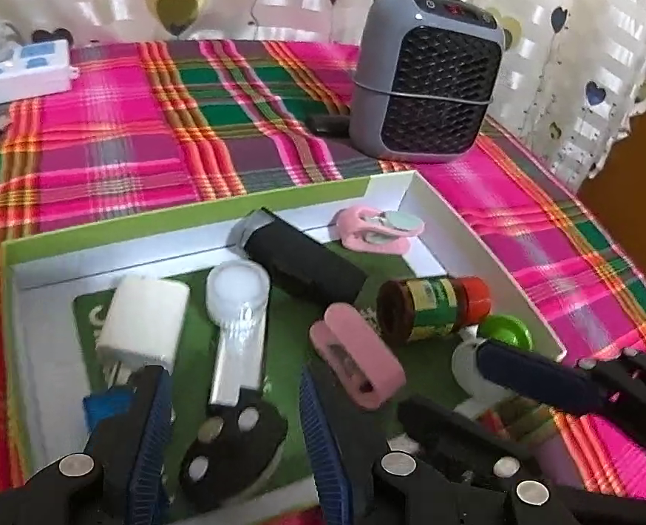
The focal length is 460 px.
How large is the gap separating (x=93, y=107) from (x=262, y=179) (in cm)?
15.8

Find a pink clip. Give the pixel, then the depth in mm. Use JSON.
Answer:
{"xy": [376, 228], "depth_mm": 254}

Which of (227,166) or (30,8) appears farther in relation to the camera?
(30,8)

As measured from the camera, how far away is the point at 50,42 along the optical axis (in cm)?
33.9

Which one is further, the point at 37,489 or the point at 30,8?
the point at 30,8

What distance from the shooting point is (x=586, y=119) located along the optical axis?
0.786 metres

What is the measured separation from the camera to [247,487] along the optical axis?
134 mm

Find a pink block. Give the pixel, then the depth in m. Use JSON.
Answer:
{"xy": [354, 353], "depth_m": 0.190}

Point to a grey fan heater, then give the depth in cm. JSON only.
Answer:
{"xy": [424, 83], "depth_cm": 29.7}

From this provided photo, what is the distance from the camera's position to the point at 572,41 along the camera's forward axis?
0.721 metres

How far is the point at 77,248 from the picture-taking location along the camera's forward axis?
0.615ft

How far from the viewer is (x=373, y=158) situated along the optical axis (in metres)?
0.339

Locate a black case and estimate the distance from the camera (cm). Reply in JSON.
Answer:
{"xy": [302, 261], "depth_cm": 21.7}

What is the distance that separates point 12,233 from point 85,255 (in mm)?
66

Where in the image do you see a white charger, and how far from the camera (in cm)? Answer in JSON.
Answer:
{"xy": [143, 324], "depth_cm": 17.6}

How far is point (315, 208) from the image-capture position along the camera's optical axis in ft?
0.834

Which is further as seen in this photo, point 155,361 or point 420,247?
point 420,247

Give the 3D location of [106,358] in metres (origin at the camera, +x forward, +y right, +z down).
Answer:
(0.171, -0.089, 0.041)

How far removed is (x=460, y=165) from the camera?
0.383 meters

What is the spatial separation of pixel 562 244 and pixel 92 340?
0.345 metres

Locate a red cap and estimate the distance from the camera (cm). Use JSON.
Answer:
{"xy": [477, 300], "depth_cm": 21.9}

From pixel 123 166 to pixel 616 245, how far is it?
0.427m

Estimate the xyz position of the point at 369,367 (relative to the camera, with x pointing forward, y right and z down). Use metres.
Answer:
(0.188, 0.020, 0.044)
